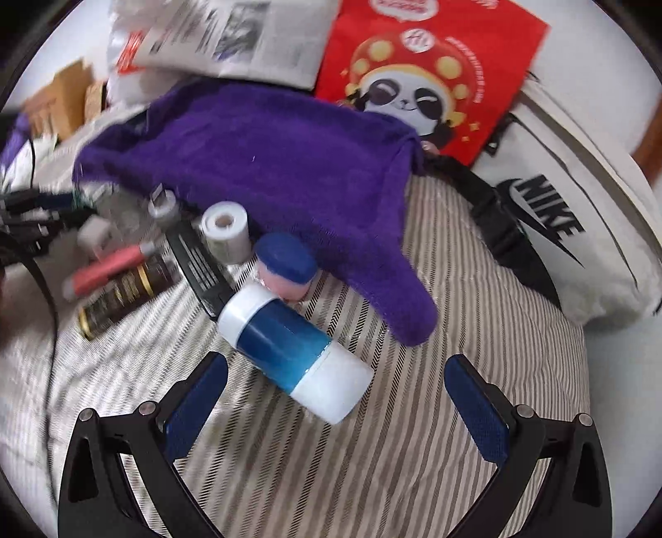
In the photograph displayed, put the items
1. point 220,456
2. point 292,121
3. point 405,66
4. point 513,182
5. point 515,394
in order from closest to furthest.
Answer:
point 220,456, point 515,394, point 405,66, point 513,182, point 292,121

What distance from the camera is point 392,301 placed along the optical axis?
0.501 ft

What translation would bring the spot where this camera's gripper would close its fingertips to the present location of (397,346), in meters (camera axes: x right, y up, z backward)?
(0.038, -0.005, -0.026)

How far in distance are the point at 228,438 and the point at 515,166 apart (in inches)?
14.43

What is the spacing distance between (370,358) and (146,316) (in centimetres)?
14.2

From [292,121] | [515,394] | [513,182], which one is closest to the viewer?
[515,394]

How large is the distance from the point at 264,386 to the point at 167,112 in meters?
0.35

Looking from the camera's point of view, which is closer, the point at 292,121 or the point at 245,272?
the point at 245,272

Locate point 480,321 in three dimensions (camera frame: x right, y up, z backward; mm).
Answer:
(118, -33, -184)

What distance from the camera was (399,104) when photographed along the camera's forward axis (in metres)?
0.25

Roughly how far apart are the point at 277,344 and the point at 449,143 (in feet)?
1.01

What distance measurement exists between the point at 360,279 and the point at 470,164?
255 millimetres

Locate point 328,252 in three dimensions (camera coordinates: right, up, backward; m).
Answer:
(-0.005, 0.017, -0.155)

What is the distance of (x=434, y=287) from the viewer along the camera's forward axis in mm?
190

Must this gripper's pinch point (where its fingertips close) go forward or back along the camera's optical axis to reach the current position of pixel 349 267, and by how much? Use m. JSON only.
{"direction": "forward", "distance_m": 0.028}

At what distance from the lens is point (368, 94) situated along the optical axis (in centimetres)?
24.8

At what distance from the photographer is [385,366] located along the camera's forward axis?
0.15m

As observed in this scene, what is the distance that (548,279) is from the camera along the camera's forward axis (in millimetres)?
215

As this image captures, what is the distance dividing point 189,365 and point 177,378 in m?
0.01

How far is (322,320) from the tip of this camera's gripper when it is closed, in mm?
29

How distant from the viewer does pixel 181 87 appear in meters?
0.23

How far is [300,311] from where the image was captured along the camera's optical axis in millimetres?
153

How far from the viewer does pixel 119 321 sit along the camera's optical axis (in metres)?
0.12

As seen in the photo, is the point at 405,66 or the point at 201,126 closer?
the point at 405,66

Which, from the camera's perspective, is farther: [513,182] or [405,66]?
[513,182]

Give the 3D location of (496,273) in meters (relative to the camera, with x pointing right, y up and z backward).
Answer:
(0.162, 0.007, -0.222)

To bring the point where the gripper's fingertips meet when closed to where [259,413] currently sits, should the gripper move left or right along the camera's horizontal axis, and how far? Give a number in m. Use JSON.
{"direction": "left", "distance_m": 0.041}
